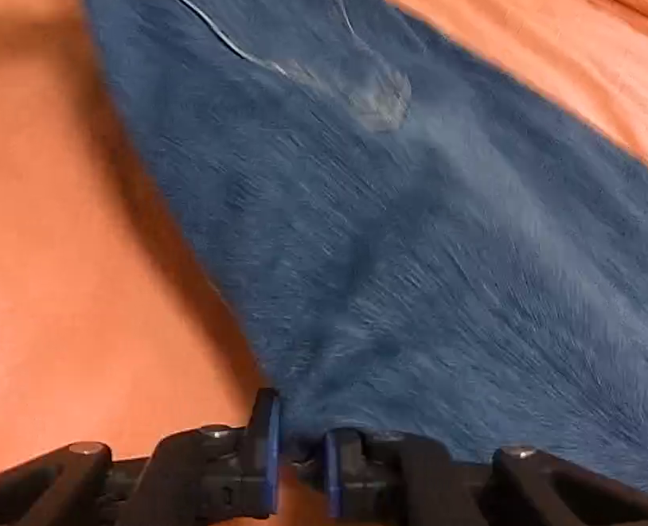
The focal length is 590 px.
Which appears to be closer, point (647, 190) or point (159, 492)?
point (159, 492)

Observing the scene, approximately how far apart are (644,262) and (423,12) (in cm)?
31.2

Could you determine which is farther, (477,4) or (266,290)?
(477,4)

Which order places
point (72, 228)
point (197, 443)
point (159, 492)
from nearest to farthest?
1. point (159, 492)
2. point (197, 443)
3. point (72, 228)

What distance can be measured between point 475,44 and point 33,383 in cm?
38.2

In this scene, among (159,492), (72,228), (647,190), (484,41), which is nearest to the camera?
(159,492)

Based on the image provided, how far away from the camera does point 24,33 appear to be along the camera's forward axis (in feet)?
1.10

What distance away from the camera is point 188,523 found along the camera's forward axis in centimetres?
6.6

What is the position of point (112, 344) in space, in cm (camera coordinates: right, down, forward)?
(-7.2, 2.8, 19.2)

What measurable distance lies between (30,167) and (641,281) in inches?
10.81

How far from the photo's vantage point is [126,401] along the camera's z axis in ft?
0.58

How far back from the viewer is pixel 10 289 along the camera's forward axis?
20.0cm

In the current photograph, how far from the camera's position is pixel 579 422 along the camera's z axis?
0.496ft

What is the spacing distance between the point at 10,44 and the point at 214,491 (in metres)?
0.35

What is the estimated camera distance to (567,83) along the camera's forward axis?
15.71 inches

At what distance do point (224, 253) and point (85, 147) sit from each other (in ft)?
0.41

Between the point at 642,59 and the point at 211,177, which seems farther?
the point at 642,59

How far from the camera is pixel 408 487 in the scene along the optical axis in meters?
0.08

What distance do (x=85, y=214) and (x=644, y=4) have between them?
0.63 m

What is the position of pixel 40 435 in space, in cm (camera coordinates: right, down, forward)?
(-8.8, 5.4, 16.4)

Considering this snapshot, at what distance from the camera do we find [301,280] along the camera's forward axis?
0.18 meters

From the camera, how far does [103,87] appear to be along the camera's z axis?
301mm

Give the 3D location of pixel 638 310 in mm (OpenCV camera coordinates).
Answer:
(123, 19, 207)
